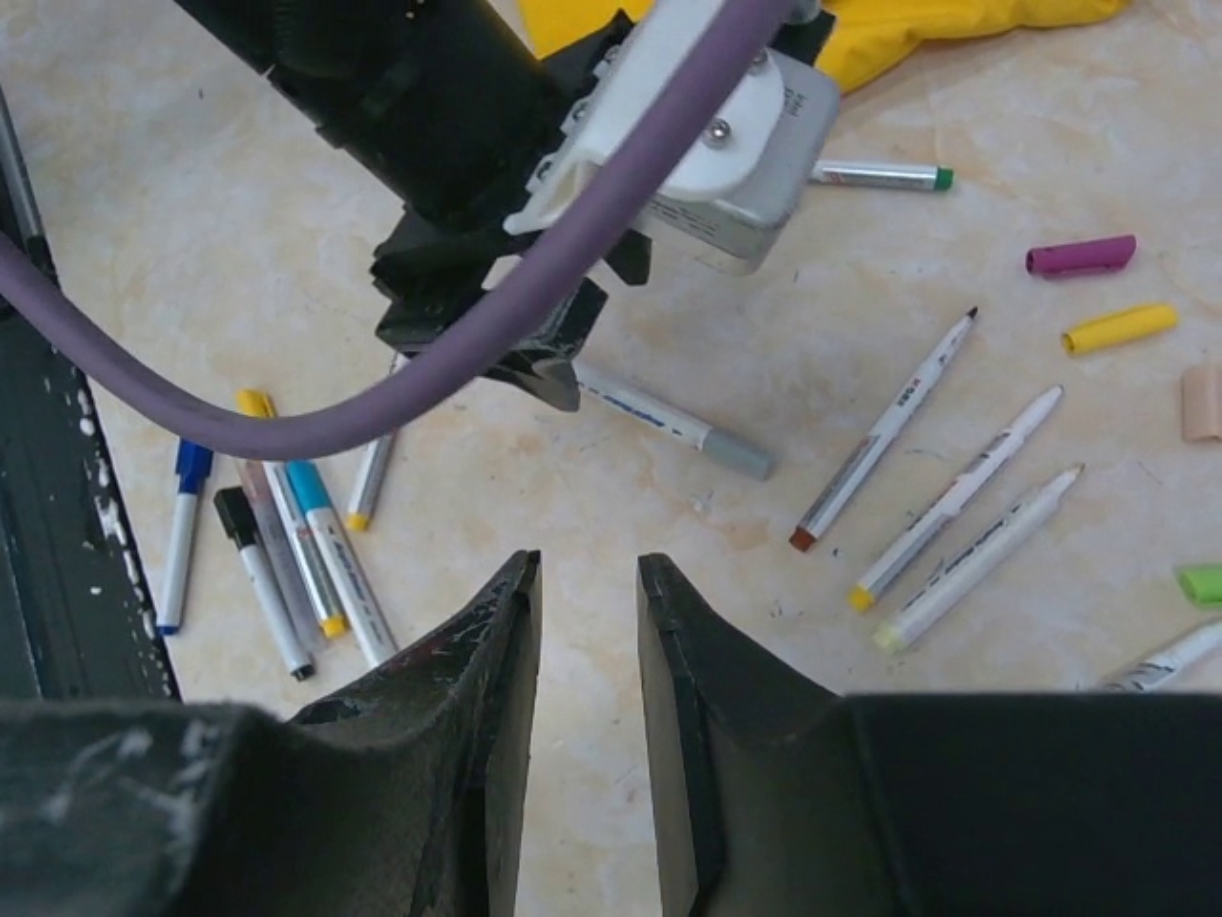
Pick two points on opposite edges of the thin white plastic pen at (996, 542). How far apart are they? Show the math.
Real size ≈ 11.3 cm
Edge pixels: (880, 648), (1081, 466)
Size in pixels = √((1081 - 880)² + (648 - 466)²) = 271 px
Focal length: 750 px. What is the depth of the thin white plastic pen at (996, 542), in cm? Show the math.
Depth = focal length × real size / size in pixels = 750 × 11.3 / 271 = 31.3 cm
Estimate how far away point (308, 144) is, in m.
0.441
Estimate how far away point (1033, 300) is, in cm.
33.2
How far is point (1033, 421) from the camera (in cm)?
31.2
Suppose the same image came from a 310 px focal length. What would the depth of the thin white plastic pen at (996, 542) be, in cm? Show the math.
Depth = focal length × real size / size in pixels = 310 × 11.3 / 271 = 12.9 cm
